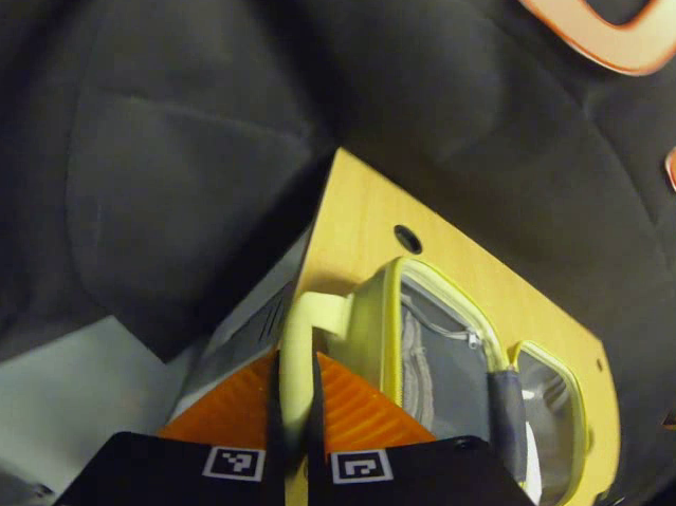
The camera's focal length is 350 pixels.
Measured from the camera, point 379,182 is 54 cm away.
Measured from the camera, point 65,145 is 30 cm away.
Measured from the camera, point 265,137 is 46 cm away.
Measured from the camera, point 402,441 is 8 cm away.
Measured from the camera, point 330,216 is 39 cm away.
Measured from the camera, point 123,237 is 47 cm away.
